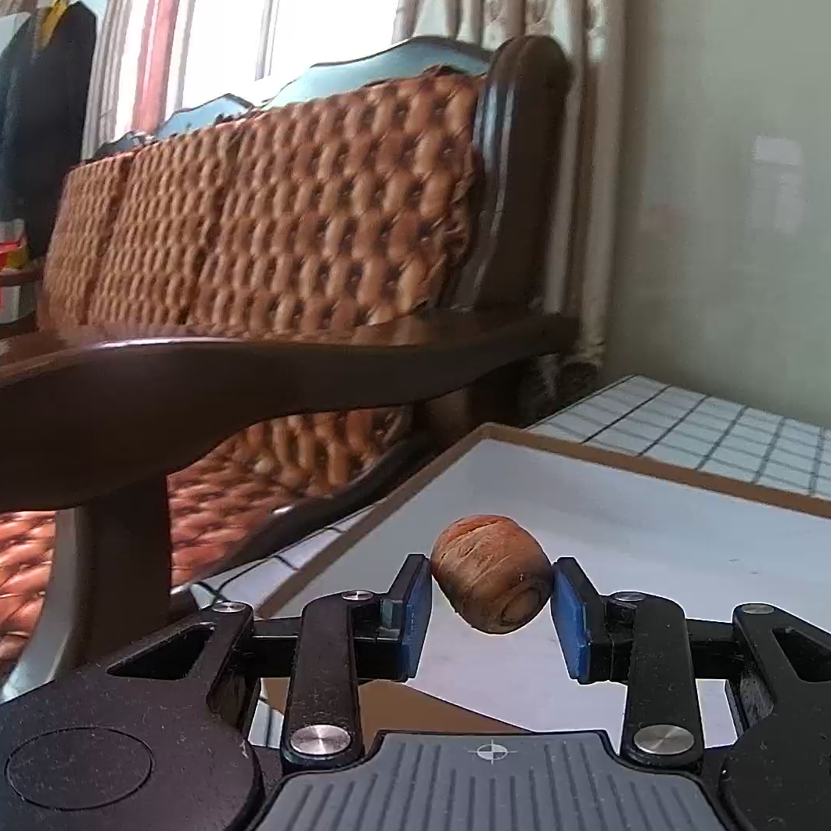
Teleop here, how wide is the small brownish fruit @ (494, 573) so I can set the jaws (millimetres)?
The width across the small brownish fruit @ (494, 573) works out to 26 millimetres.
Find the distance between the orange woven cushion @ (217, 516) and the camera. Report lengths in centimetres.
The orange woven cushion @ (217, 516) has a depth from the camera of 58.4 centimetres.
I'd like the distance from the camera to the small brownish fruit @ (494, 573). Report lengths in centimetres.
The small brownish fruit @ (494, 573) is at a depth of 13.7 centimetres.
